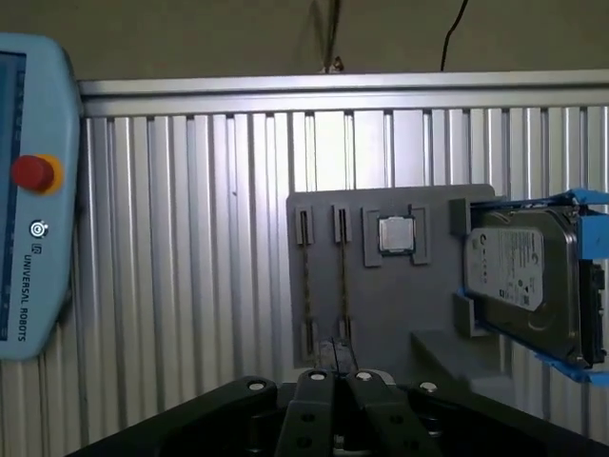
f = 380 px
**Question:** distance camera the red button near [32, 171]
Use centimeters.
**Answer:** 31.2 cm

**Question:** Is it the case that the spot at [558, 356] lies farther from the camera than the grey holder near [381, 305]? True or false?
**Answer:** false

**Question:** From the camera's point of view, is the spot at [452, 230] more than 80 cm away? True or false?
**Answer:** false

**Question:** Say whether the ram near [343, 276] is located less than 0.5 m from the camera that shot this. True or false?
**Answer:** true

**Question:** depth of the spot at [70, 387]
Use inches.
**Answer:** 14.8 in

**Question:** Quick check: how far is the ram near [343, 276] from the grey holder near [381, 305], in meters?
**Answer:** 0.047 m

